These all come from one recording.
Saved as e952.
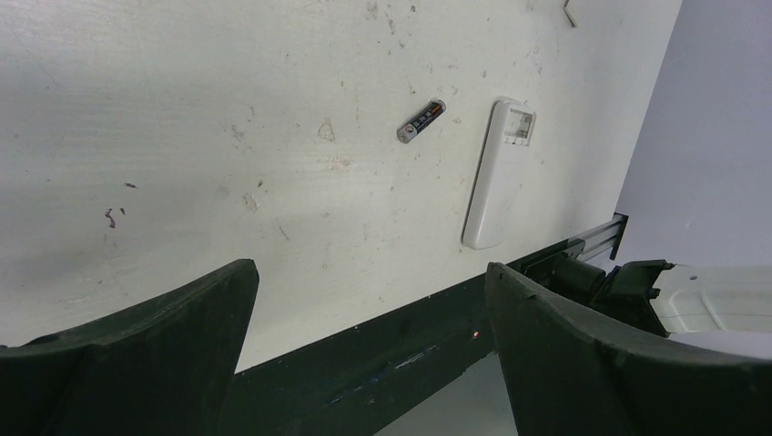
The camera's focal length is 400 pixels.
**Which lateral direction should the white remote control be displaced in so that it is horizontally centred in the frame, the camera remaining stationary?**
left

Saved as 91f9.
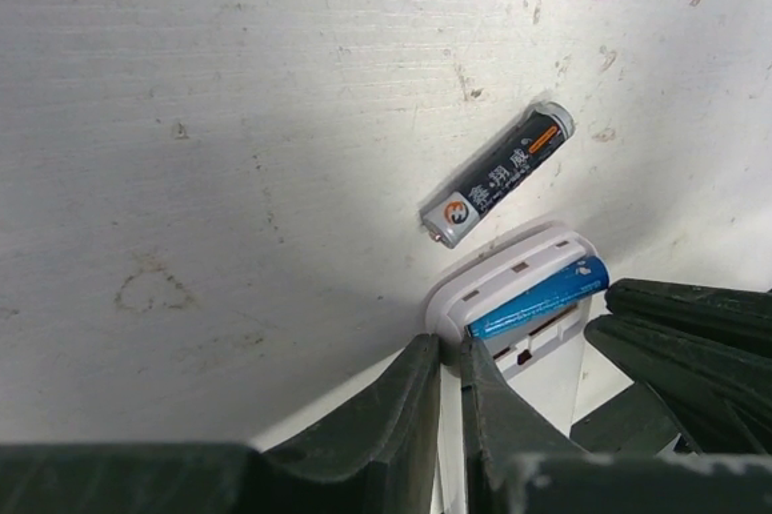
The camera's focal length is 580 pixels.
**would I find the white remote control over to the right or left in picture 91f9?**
right

